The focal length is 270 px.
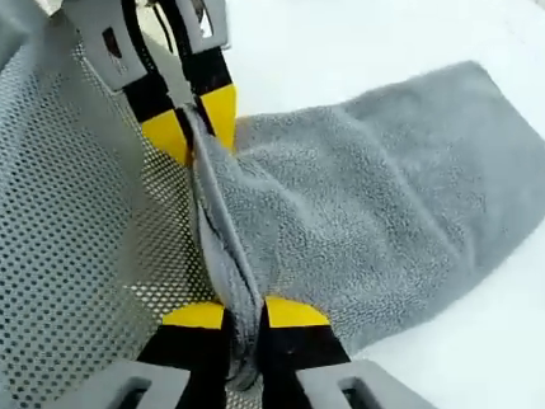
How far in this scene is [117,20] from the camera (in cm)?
9.8

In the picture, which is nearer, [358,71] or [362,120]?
[362,120]

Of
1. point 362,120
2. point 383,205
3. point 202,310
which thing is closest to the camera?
point 202,310

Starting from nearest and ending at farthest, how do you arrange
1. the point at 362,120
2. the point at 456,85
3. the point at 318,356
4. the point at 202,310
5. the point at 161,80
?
1. the point at 318,356
2. the point at 202,310
3. the point at 161,80
4. the point at 362,120
5. the point at 456,85

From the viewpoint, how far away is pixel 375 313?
0.409 feet

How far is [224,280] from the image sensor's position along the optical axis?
0.106 meters

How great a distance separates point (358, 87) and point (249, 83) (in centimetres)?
11.1

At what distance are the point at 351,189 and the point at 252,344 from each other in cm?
10.4

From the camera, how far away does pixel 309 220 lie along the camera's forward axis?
0.467ft

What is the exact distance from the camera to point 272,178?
6.00 inches

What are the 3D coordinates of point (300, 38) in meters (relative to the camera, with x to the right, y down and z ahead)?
(0.040, -0.198, 0.281)

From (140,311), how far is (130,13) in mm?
159

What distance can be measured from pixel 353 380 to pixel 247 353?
49 millimetres

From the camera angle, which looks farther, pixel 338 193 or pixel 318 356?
pixel 338 193

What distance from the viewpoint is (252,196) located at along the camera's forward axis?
0.461 ft

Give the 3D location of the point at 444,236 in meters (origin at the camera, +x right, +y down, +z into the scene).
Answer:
(0.109, 0.023, 0.146)

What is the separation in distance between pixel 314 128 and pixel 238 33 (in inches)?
8.87

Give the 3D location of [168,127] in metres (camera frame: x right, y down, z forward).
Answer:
(-0.058, -0.043, 0.139)

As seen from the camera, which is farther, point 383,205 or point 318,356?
point 383,205

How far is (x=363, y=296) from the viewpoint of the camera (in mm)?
128

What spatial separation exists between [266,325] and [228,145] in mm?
108

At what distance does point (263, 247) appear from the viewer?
132mm

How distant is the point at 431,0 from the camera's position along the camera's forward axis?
1.050ft
